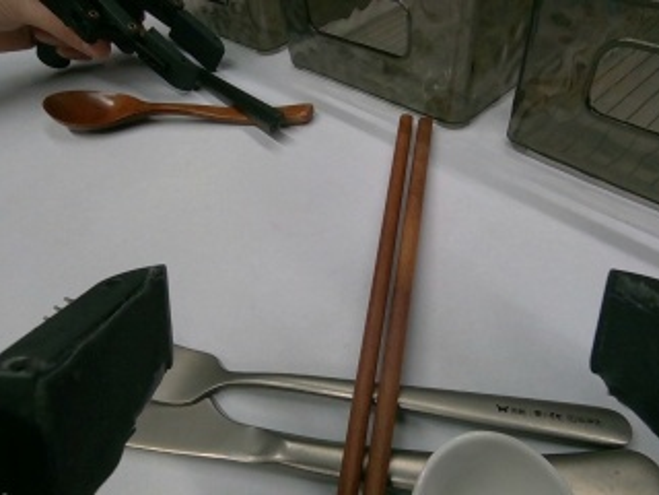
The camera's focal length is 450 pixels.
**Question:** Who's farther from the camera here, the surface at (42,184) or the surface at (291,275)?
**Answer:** The surface at (42,184).

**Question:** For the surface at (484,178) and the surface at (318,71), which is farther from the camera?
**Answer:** The surface at (318,71).

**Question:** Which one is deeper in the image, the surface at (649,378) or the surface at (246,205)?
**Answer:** The surface at (246,205).

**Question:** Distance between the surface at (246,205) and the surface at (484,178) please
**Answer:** 11.8 centimetres.

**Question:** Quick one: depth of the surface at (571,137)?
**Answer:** 19.7 centimetres.

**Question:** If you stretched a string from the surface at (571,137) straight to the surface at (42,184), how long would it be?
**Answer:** 28.7 centimetres.

